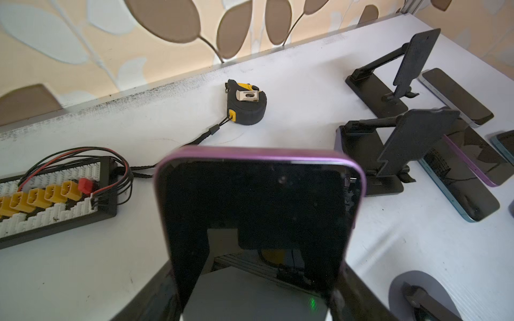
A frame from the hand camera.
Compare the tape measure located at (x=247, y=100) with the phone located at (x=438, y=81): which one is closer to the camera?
Closer: the tape measure

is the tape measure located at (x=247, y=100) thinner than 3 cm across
No

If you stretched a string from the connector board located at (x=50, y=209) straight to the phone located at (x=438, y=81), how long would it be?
That's roughly 68.3 cm.

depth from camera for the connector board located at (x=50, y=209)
18.6 cm.

